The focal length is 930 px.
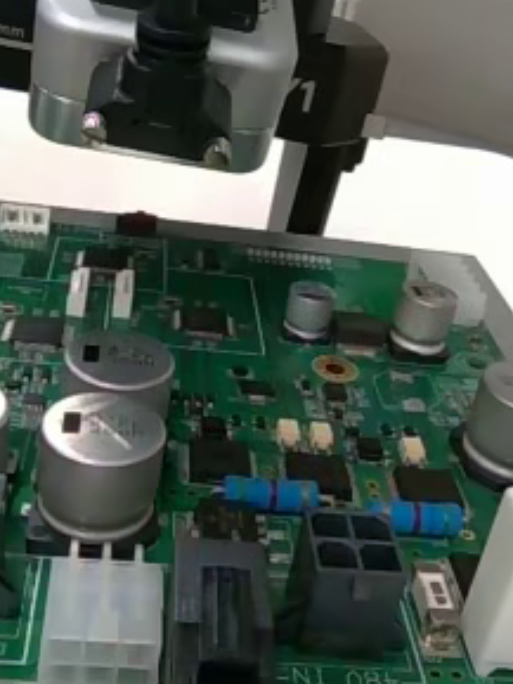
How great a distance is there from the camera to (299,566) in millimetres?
124

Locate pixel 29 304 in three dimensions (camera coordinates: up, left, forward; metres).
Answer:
(0.008, 0.048, 0.197)

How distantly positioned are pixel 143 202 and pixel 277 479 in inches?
18.87

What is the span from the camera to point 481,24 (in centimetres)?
173.2

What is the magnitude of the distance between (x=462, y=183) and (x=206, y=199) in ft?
0.859

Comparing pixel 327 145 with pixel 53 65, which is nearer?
pixel 53 65

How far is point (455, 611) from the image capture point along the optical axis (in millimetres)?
128

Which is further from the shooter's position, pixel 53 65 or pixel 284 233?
pixel 284 233

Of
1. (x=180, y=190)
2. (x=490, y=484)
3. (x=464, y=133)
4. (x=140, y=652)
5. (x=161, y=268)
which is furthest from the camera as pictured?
(x=464, y=133)

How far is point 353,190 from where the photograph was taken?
2.354 ft

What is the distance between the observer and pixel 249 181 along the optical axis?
679 millimetres

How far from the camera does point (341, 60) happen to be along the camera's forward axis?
21.0cm

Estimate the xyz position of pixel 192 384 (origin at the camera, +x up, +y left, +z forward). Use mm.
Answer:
(-8, 12, 178)

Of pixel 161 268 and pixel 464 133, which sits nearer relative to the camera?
pixel 161 268

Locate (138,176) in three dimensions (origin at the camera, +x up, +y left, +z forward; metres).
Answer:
(0.116, 0.083, 0.650)

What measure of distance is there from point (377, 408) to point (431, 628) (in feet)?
0.200

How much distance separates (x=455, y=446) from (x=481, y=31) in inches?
67.56

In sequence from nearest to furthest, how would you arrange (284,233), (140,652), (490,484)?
(140,652) → (490,484) → (284,233)

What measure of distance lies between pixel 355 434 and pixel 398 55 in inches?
66.53

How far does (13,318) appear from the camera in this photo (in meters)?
0.190

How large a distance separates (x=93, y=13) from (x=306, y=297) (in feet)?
0.256

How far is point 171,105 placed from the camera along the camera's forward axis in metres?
0.133

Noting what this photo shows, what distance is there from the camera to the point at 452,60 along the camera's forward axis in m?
1.748
